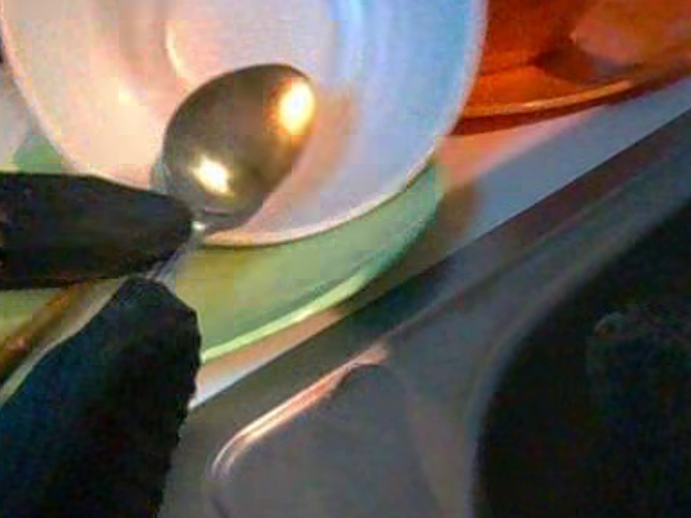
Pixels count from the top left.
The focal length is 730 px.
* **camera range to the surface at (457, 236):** 244 millimetres
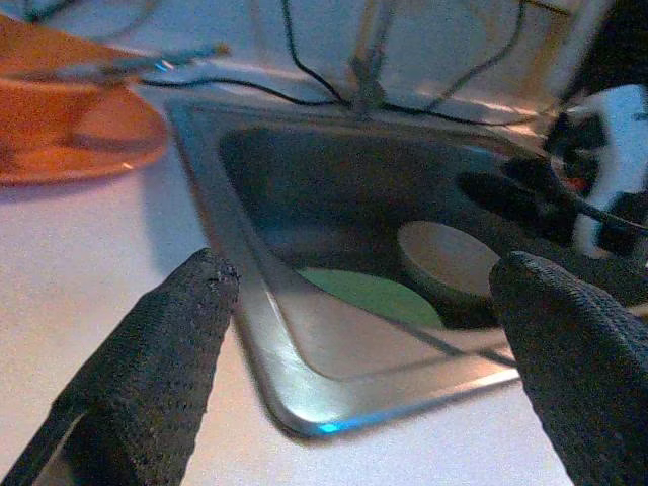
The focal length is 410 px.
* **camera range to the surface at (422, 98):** 665 millimetres
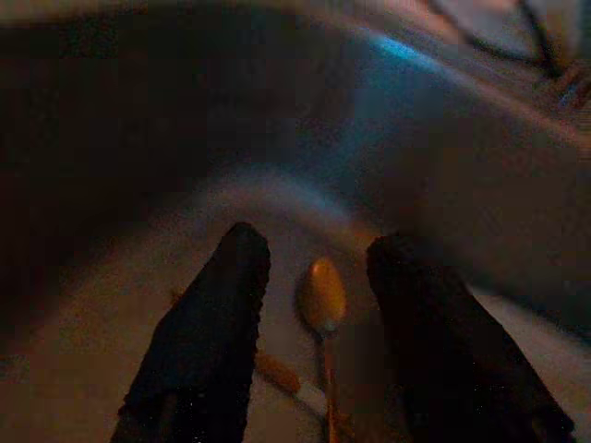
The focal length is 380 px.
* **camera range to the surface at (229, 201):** 323 millimetres
